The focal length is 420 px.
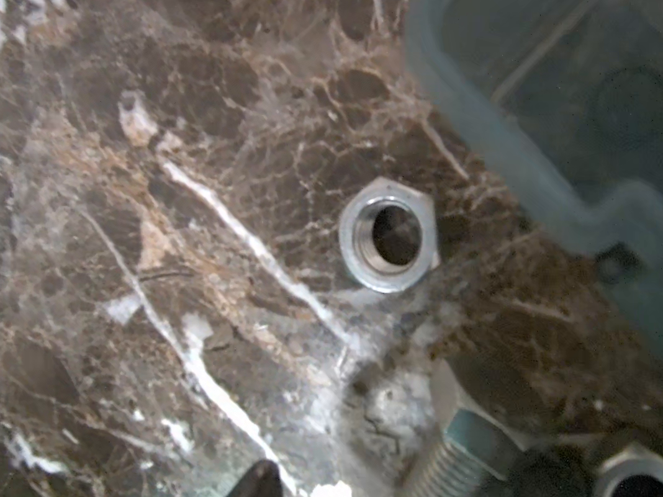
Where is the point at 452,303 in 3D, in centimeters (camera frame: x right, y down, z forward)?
(3.0, 1.3, 10.1)

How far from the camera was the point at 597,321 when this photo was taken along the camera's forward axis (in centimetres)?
8.6

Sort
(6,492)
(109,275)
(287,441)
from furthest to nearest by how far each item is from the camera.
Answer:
(6,492) > (109,275) > (287,441)

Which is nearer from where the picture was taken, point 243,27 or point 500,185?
point 500,185

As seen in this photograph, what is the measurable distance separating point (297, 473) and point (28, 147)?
0.447ft

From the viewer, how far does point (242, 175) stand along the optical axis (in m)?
0.125

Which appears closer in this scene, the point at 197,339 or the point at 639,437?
the point at 639,437

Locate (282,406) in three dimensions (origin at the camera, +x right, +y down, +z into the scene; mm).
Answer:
(-13, 42, 125)

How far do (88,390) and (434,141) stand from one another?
0.462 ft

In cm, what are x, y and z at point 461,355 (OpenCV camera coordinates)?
(3.1, 2.4, 9.6)

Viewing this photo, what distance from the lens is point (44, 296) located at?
0.166 metres

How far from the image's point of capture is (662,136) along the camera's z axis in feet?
0.248

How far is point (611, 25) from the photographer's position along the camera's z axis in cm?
7.8

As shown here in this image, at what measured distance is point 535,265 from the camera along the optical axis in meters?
0.091

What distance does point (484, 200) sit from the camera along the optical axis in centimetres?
9.5

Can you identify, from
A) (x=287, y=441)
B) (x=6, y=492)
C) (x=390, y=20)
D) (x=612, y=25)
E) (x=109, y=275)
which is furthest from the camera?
(x=6, y=492)

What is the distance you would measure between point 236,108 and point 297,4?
31mm

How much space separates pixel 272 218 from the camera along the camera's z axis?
121mm

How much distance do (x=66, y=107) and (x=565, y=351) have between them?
0.166 metres

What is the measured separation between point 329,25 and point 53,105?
10.2cm

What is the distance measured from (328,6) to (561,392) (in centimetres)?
10.6

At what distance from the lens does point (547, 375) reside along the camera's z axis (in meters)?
0.092
